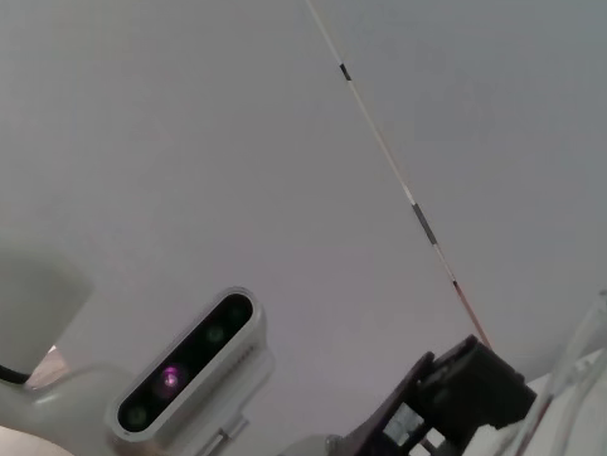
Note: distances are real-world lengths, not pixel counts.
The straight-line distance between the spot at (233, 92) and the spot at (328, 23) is 11 cm.
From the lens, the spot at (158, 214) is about 73 cm away.
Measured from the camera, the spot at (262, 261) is 74 cm away.
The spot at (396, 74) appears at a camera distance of 69 cm.
